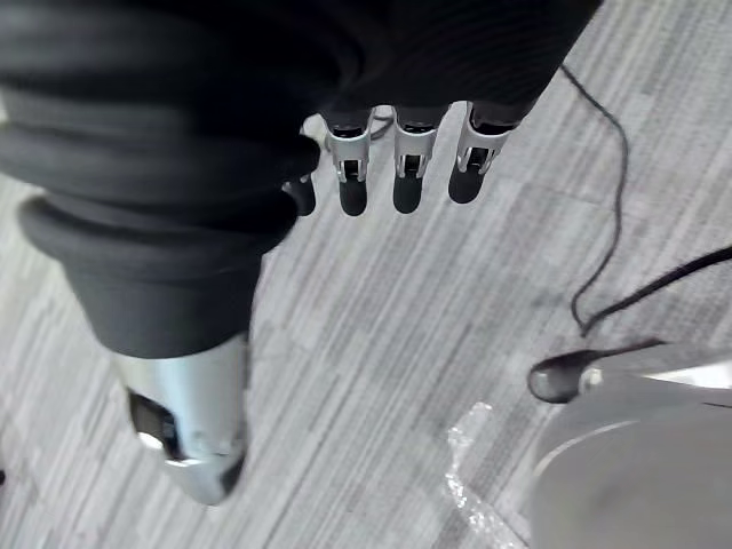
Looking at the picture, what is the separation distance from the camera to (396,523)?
632mm

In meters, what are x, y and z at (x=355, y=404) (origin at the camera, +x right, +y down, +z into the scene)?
(-0.003, 0.239, 0.706)

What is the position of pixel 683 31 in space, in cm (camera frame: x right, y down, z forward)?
(53.1, -41.7, 53.7)

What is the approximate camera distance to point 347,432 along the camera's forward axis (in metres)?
0.705

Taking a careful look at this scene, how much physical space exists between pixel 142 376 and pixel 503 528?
2.130 feet

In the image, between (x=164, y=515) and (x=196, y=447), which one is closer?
(x=196, y=447)

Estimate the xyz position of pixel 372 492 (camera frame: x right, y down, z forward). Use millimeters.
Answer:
(30, 393, 662)

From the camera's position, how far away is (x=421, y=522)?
0.612 meters

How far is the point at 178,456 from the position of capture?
114 millimetres

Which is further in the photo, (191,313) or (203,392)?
(203,392)

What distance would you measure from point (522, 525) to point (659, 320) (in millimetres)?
377

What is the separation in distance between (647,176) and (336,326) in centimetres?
60.4

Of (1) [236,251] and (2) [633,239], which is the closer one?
(1) [236,251]

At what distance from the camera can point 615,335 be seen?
0.526 metres

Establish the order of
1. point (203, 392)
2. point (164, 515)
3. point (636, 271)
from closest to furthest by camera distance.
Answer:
point (203, 392)
point (636, 271)
point (164, 515)

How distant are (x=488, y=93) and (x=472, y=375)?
0.596 m

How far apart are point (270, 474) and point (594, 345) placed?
0.709 meters

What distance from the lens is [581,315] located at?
21.62 inches

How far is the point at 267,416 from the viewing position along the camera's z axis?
2.710 ft

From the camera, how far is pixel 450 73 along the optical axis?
6.3 centimetres

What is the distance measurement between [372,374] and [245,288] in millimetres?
652

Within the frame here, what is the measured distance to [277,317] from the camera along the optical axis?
0.862 m

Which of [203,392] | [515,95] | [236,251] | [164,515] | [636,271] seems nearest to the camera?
[236,251]
